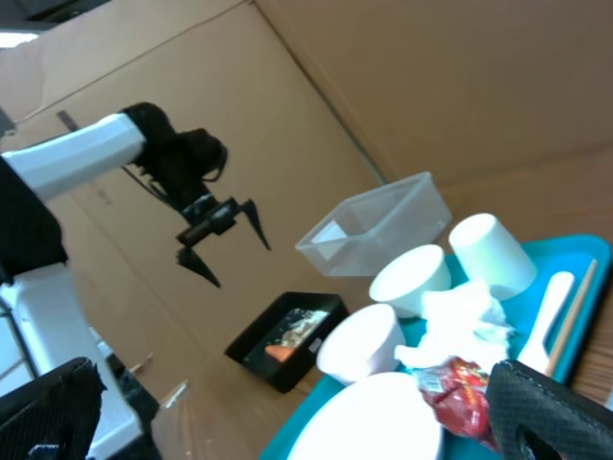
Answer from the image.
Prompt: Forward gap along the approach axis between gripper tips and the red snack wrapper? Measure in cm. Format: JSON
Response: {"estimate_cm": 20.4}

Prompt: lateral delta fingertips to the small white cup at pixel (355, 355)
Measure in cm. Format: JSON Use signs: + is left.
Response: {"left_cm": -7.5}

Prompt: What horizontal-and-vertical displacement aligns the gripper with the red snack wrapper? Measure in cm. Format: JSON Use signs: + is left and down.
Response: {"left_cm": -13.8, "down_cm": 20.5}

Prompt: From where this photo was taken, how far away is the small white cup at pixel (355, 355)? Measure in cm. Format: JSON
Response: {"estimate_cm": 51.9}

